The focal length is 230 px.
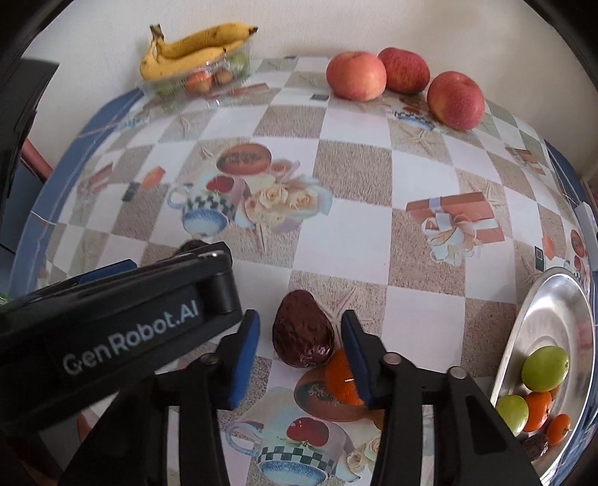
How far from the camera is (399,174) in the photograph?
0.543ft

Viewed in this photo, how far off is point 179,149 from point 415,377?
26.6cm

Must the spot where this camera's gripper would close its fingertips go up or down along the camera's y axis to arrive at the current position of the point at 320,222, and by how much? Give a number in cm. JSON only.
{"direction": "up", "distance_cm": 6.0}

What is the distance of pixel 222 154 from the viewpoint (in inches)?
7.49

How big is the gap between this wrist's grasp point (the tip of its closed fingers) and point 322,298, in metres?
0.022

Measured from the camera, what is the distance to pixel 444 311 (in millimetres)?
131

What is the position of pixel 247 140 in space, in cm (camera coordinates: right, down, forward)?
(-4.8, -11.0, 19.3)

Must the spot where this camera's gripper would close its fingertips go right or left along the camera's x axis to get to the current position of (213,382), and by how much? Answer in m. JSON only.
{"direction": "left", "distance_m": 0.031}

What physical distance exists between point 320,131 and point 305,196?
76 millimetres

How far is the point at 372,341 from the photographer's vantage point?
0.088m

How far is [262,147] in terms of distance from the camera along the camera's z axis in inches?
7.39

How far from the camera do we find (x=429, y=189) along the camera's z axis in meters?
0.159

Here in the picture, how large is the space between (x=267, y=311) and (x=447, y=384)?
109 millimetres

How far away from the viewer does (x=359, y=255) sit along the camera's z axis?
14.9 cm

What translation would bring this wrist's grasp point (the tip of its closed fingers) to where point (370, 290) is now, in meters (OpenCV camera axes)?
(0.045, -0.015, 0.012)

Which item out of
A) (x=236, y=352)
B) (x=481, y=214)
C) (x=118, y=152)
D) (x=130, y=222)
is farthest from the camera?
(x=118, y=152)

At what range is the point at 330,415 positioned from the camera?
0.114 metres

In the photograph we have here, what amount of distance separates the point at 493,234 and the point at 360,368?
16.9 centimetres

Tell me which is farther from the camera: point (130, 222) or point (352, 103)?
point (352, 103)

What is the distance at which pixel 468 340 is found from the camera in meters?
0.121

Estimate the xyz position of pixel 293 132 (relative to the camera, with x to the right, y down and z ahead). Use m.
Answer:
(-0.004, -0.115, 0.190)

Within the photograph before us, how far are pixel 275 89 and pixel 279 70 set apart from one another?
75 millimetres

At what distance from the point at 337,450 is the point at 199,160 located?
0.258 meters

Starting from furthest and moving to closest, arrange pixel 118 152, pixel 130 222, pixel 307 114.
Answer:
pixel 118 152
pixel 307 114
pixel 130 222

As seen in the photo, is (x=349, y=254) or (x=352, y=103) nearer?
(x=349, y=254)

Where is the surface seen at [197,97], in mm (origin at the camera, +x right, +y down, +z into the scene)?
(-143, -228, 247)
